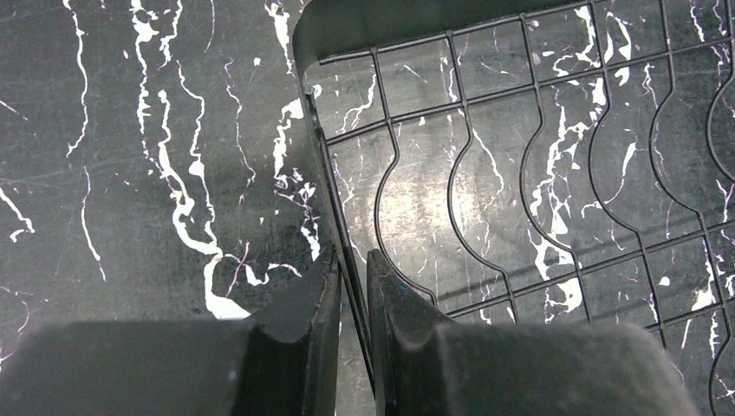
I need to know which of point (48, 127) and point (332, 288) is farther from the camera. Answer in a sentence.
Point (48, 127) lies farther out.
At what distance from the camera does point (571, 242) appear, in cm? Tell me briefly.
Somewhere near 20.0 cm.
Which is nearest the camera out of point (646, 202) and point (35, 183)? Answer in a sentence.
Point (35, 183) is closer to the camera.
How far away does point (590, 130) sit from the point where this was shot, in cm? Answer in a sentence.
It's about 20.1 cm away.
Point (35, 183) is how far from point (342, 39), in cm? Tell me briefly.
15.9 cm
Could you estimate how far point (342, 39) is from the camera, in cm? Tell me briefly.
About 18.0 cm from the camera.
